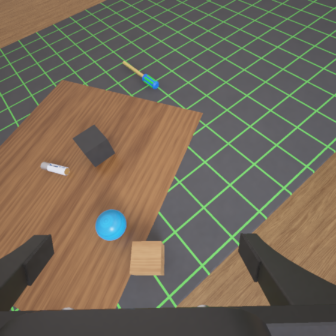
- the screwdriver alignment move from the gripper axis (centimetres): 2.6 left, 12.3 up
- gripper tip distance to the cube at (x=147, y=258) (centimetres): 17.2
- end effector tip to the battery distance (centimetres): 32.4
